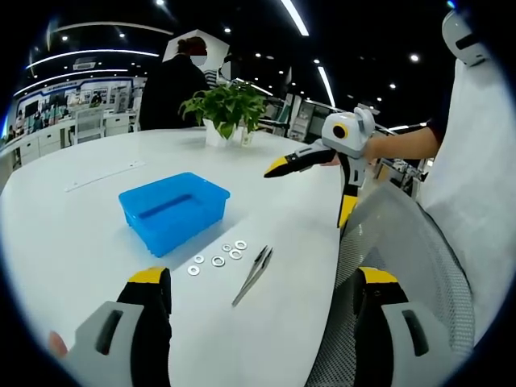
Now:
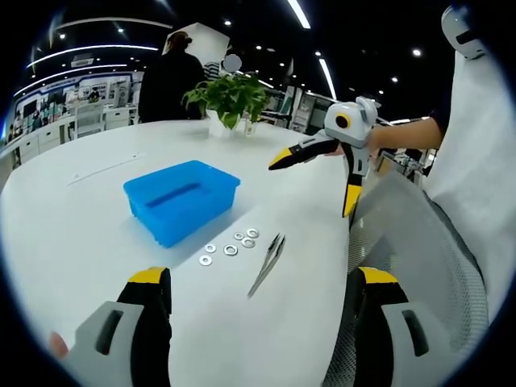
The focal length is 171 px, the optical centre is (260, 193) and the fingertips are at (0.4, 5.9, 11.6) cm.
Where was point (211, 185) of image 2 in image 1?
[203, 197]
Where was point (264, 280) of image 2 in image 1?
[248, 290]
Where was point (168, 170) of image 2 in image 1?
[162, 182]
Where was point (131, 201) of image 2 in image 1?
[125, 212]
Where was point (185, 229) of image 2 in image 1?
[176, 239]
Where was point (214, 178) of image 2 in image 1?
[206, 191]
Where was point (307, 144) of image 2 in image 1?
[303, 153]
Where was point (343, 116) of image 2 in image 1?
[341, 126]
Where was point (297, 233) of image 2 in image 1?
[286, 245]
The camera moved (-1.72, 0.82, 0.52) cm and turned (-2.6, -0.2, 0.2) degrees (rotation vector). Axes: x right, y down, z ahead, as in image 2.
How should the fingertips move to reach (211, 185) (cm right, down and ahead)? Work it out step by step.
Same point in image 1: (203, 197)
Lens distortion: small
Without the rotation = (203, 197) rotated by (2.6, 0.2, -0.2) degrees = (204, 189)
Disparity in x = 204 - 211 = -7 px, too small to triangulate
Estimated depth ≈ 32.3 cm
Right of the camera ≈ -9.6 cm
Down from the camera ≈ -1.6 cm
From the fingertips = (right, down, depth) - fingertips = (-9.6, -1.6, 32.3) - (0.4, 5.9, 11.6) = (-10.0, -7.5, 20.7) cm
Would the fingertips close on that exact spot? no
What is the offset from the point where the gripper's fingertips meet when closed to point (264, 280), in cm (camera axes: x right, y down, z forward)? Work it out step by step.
Same point in image 1: (248, 290)
Lens distortion: too large to triangulate
Estimated depth ≈ 18.7 cm
Right of the camera ≈ 0.4 cm
Down from the camera ≈ 10.5 cm
From the fingertips = (right, down, depth) - fingertips = (0.4, 10.5, 18.7) - (0.4, 5.9, 11.6) = (0.0, 4.6, 7.1) cm
Would the fingertips close on that exact spot? no
